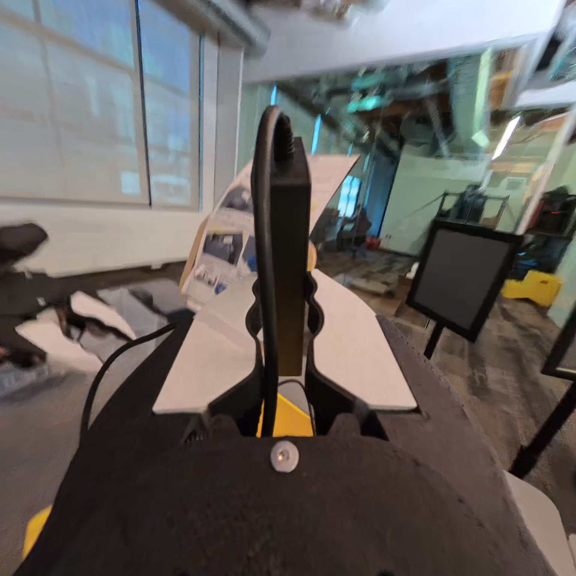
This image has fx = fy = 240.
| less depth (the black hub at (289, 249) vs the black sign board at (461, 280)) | black hub |
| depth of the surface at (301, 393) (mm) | 544 |
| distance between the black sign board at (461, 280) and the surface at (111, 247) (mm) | 3262 |
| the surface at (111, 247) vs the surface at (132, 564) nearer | surface at (132, 564) |
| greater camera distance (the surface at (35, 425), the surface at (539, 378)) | surface at (539, 378) |
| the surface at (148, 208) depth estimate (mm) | 3000 |
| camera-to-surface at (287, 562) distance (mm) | 38 |
